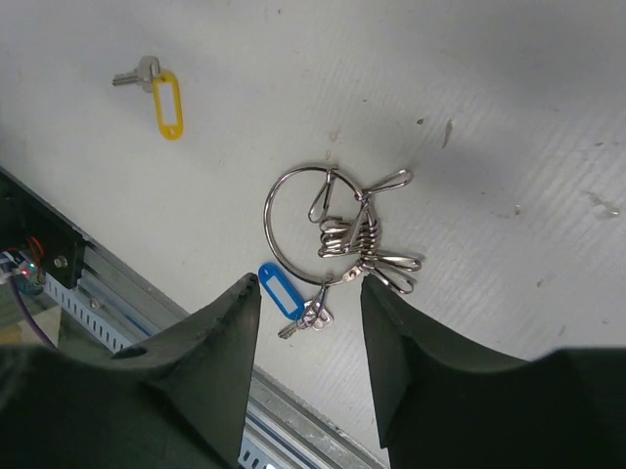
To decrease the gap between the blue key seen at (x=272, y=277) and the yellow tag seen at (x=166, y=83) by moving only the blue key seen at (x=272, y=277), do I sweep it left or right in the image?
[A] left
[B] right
A
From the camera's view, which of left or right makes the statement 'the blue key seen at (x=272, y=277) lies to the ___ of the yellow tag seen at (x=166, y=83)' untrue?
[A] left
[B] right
A
